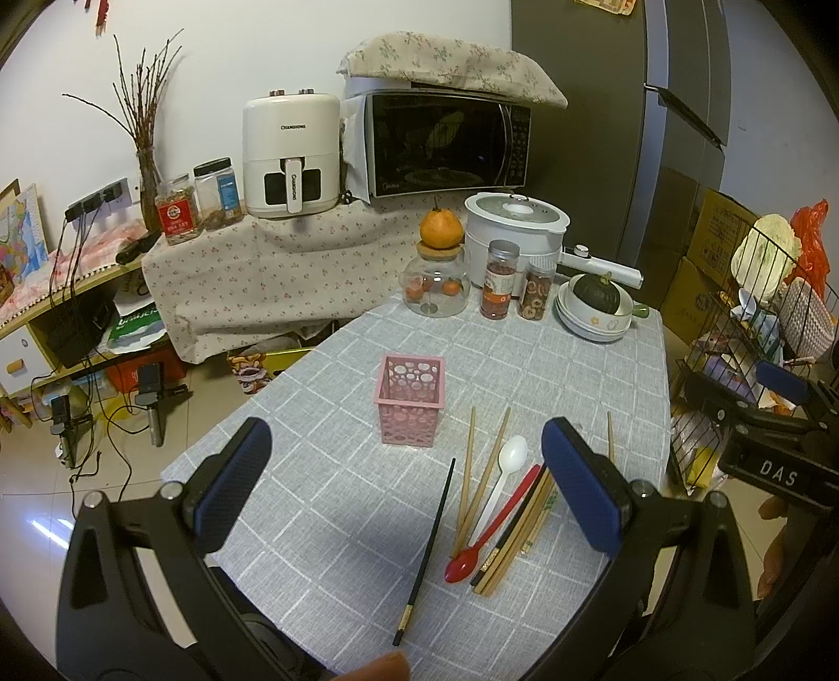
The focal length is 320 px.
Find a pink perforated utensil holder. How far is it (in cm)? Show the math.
Pixel: (412, 384)
Endpoints: (406, 445), (411, 355)
Size in pixels = sqrt((411 - 406)**2 + (445 - 355)**2) = 90 px
True size ~ 11.7 cm
Depth = focal length * true size / size in pixels = 320 * 11.7 / 90 = 41.6 cm
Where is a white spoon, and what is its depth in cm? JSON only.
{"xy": [514, 452], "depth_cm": 37.5}
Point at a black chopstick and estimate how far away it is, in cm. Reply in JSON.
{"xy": [420, 573], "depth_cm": 27.1}
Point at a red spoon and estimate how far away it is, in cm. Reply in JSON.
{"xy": [461, 566], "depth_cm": 27.1}
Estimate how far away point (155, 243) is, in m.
0.587
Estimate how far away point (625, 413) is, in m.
0.427
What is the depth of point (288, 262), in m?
0.717
